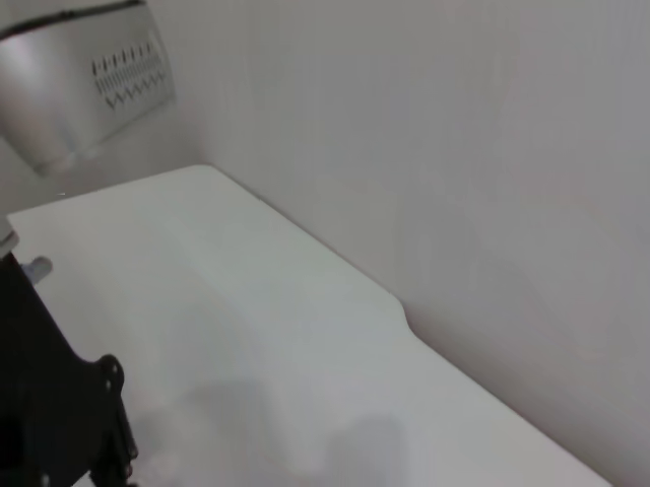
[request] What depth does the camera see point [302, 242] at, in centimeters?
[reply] 62.9 cm.
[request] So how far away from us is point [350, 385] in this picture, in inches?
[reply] 18.1 in.
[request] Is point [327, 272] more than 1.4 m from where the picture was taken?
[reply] No.
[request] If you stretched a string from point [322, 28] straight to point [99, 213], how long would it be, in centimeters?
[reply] 34.3 cm.
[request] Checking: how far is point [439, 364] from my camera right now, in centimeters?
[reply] 48.4 cm.
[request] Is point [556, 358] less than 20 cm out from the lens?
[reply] No.
